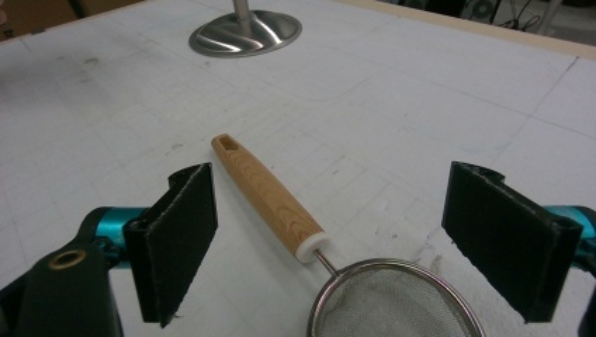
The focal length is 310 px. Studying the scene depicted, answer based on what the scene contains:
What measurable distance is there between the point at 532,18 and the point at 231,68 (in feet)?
7.043

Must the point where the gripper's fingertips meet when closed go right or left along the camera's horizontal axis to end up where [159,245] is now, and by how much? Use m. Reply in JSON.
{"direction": "left", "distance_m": 0.039}

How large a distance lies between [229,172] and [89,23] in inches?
18.43

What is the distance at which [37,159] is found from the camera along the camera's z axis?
0.806 ft

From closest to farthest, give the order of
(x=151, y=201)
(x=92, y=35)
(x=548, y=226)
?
(x=548, y=226) → (x=151, y=201) → (x=92, y=35)

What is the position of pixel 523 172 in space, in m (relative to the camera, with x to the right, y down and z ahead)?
(0.145, 0.002, 0.194)

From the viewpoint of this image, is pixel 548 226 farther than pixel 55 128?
No

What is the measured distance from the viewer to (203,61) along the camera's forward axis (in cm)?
35.3

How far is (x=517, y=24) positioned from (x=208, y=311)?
7.208ft

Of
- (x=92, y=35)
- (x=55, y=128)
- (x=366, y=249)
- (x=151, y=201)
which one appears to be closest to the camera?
(x=366, y=249)

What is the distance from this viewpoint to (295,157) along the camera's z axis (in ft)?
0.727

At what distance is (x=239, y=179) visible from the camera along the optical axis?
19.3 cm

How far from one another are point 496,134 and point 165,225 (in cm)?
23.6

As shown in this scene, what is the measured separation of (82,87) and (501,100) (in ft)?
1.347

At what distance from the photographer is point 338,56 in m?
0.334

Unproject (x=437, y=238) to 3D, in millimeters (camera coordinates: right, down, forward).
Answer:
(77, 38, 165)

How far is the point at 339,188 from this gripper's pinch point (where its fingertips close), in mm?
87

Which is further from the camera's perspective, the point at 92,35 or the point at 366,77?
the point at 92,35

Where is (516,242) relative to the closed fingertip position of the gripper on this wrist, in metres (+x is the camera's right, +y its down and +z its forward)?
(0.042, 0.009, -0.042)

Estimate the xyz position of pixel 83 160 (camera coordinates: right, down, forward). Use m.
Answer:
(-0.168, -0.007, 0.239)

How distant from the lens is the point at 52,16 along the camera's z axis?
1523mm

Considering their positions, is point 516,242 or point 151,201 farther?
point 151,201

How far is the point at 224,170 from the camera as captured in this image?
8.59 inches

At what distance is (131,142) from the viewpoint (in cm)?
25.1

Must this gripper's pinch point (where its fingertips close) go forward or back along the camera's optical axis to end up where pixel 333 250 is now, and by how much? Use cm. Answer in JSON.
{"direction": "forward", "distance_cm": 5.3}

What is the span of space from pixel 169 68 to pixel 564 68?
39.9cm

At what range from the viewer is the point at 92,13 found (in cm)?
154.2
